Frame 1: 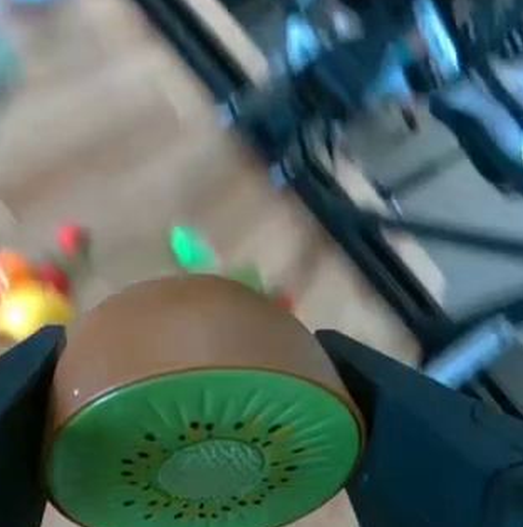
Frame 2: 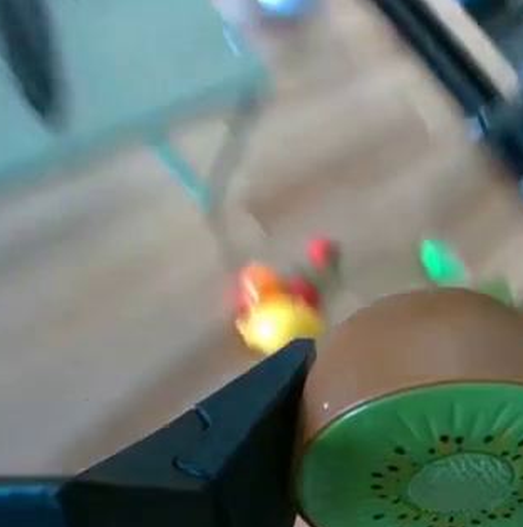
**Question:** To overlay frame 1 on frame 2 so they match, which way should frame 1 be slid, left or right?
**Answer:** Right.

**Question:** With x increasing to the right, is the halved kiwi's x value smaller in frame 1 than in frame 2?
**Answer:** Yes.

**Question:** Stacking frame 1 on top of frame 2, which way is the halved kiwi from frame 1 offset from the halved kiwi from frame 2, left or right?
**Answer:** Left.

